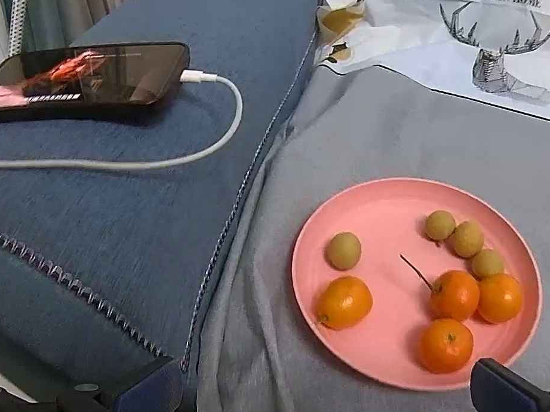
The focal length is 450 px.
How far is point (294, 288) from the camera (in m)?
0.317
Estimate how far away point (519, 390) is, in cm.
10.6
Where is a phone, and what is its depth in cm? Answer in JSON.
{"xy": [110, 79], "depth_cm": 24.3}
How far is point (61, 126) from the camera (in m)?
0.228
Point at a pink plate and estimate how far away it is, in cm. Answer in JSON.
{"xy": [386, 212], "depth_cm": 38.9}
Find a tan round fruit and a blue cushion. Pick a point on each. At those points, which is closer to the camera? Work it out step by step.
Tan round fruit: at (468, 236), depth ≈ 36.0 cm
Blue cushion: at (70, 276), depth ≈ 19.1 cm
Comparison: 19.1 < 36.0
Answer: blue cushion
